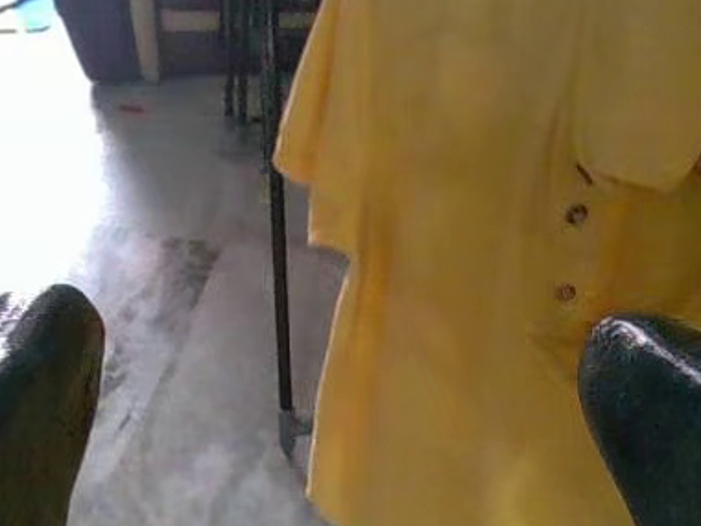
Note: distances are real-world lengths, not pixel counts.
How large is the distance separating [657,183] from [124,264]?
1.05 meters

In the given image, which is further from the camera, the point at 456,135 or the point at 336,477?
the point at 336,477

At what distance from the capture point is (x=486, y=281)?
467 mm

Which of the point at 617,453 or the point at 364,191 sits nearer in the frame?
the point at 617,453

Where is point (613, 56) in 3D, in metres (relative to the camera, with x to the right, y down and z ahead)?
(0.114, -0.090, 0.342)

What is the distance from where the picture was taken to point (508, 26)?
381 millimetres

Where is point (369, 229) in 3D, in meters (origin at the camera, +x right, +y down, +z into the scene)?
(0.013, -0.022, 0.514)

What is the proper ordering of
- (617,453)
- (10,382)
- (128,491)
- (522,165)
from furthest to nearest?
(128,491) → (522,165) → (617,453) → (10,382)

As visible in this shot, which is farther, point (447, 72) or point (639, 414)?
point (447, 72)

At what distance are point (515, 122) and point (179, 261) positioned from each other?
0.95 m

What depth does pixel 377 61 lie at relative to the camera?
0.43 metres

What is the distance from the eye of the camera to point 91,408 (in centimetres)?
9.7

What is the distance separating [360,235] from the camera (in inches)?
20.27

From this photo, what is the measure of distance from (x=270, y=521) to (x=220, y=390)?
221 mm

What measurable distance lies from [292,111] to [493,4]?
0.514 ft

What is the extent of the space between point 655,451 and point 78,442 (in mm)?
68

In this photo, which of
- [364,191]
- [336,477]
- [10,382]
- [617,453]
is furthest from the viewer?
[336,477]

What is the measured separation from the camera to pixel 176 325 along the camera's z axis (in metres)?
1.16

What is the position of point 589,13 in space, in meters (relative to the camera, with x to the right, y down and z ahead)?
(0.106, -0.111, 0.349)

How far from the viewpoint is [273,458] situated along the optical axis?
98.1cm

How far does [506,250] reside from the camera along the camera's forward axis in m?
0.45

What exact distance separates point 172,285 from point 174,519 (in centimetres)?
43.5

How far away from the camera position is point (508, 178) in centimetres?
42.1
